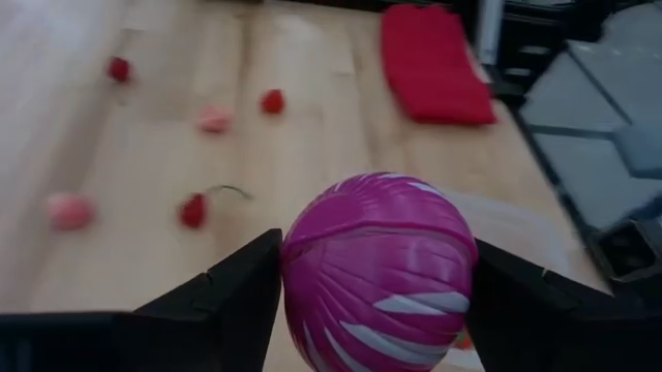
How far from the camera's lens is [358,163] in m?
0.333

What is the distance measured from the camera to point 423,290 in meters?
0.075

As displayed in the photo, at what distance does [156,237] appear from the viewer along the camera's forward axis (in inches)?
9.96

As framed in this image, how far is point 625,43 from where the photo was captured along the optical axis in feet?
8.499

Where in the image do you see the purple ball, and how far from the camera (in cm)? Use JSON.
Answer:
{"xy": [378, 273], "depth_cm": 7.7}

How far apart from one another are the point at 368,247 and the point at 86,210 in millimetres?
257

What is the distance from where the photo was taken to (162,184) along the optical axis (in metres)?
0.281

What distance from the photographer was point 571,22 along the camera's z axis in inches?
22.79

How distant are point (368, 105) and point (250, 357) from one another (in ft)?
1.139

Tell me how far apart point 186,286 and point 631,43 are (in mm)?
3650

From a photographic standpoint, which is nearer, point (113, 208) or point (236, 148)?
point (113, 208)

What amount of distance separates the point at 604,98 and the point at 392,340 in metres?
2.658

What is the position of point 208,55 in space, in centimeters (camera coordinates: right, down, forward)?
(-14.8, -15.8, 39.4)

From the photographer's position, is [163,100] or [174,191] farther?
[163,100]

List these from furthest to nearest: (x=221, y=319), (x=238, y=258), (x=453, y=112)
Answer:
(x=453, y=112) > (x=238, y=258) > (x=221, y=319)

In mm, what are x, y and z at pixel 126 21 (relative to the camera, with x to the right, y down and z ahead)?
(-254, -207, 408)

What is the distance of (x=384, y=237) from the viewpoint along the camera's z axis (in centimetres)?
7.9

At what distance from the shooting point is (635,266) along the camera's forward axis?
0.905ft
